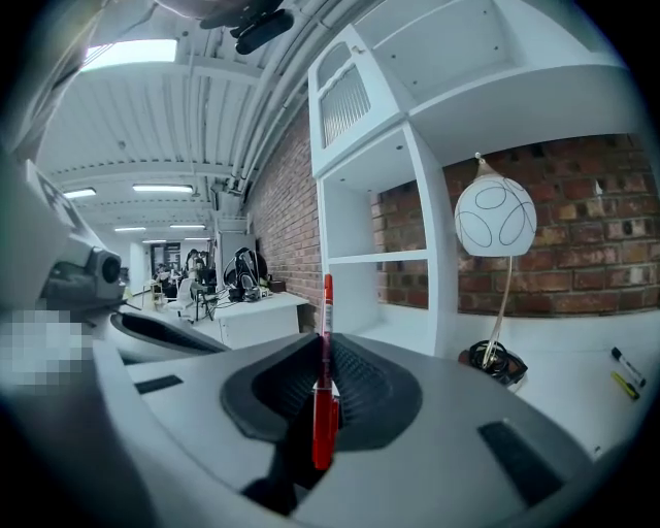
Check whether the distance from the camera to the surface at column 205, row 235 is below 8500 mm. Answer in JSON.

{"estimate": true}

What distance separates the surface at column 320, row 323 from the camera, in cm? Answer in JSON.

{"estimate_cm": 102.8}

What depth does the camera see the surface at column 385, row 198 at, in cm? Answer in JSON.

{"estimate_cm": 60.1}

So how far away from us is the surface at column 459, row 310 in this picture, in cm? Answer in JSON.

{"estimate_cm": 39.1}

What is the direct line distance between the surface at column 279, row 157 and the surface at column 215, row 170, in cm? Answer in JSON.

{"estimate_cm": 174.7}

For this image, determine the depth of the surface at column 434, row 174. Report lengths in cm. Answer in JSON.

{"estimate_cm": 26.3}

